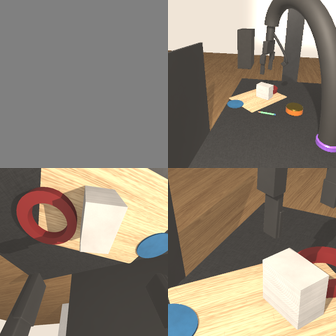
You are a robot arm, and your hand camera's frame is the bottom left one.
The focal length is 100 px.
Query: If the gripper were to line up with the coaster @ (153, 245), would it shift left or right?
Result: Right, as far as I can tell.
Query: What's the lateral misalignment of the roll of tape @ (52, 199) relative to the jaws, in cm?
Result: 6.8 centimetres to the left.
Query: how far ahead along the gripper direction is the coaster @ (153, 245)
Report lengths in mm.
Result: Looks like 159 millimetres.
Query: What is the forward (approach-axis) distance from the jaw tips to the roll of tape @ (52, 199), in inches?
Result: It's 5.1 inches.
